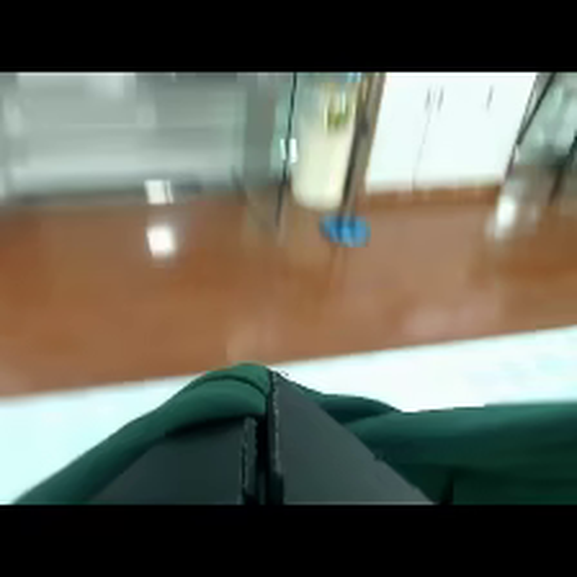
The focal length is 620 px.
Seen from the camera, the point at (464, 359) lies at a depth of 103.2 cm.
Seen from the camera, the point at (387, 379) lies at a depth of 97.3 cm.
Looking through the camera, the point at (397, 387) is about 96.2 cm away.
